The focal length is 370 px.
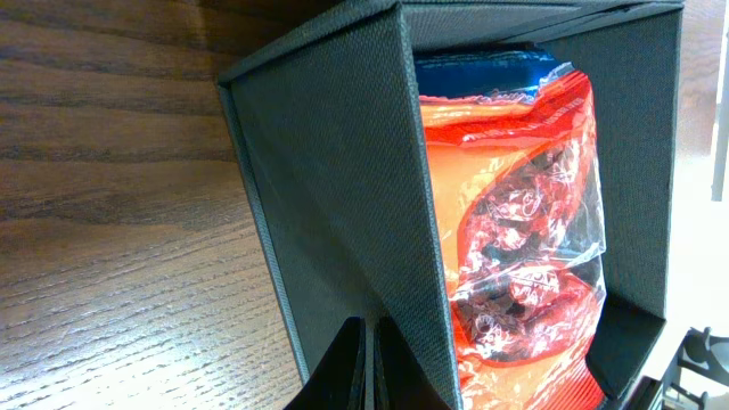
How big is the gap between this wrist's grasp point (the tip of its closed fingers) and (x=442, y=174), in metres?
0.05

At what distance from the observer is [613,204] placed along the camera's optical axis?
0.712ft

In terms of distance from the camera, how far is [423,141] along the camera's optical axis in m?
0.07

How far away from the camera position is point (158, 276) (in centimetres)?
11.5

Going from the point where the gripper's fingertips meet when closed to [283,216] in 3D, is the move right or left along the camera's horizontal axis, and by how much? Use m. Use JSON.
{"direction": "left", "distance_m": 0.027}

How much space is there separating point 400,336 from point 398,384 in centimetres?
1.9

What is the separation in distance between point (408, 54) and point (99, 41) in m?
0.09

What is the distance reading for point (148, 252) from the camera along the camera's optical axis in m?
0.11

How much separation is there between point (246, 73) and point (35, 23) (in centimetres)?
5.0

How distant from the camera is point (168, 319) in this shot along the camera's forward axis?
0.388 feet

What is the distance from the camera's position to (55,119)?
0.10 m

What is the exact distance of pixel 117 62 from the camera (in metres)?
0.10

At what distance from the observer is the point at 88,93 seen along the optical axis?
99 mm

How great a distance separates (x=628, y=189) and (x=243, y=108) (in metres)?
0.21

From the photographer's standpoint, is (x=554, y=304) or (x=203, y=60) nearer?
(x=203, y=60)

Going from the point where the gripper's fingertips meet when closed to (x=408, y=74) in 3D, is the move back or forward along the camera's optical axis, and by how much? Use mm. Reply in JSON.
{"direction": "back", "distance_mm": 30}

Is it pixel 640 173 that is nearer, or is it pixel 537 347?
pixel 537 347

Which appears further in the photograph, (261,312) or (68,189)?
(261,312)

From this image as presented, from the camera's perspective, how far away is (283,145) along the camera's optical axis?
4.14 inches

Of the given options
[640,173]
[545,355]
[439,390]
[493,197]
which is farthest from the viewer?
[640,173]

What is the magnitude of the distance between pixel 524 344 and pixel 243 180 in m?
0.11

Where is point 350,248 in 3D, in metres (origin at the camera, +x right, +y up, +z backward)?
(-0.005, -0.011, -0.096)

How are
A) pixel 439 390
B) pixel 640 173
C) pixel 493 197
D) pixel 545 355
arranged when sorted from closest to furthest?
1. pixel 439 390
2. pixel 493 197
3. pixel 545 355
4. pixel 640 173

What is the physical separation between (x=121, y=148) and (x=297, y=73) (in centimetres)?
5.9

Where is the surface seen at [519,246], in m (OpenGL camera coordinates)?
(0.050, -0.014, -0.122)

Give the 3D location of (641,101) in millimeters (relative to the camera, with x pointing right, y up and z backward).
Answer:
(143, 54, -191)

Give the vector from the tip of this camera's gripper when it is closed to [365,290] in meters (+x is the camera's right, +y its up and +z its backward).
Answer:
(0.000, 0.011, -0.002)
